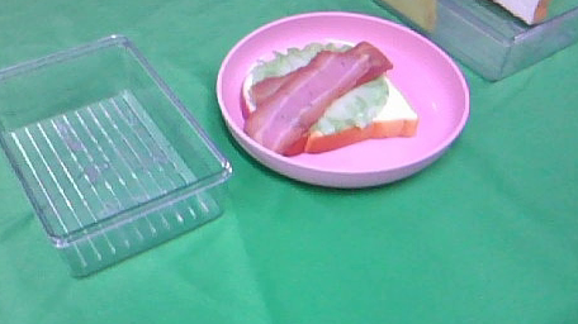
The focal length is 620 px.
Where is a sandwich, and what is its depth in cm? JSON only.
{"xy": [323, 96], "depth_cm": 51.5}
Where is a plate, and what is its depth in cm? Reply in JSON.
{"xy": [425, 74], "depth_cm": 56.2}
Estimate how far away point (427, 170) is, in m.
0.510
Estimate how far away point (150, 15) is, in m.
0.641
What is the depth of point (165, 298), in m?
0.429
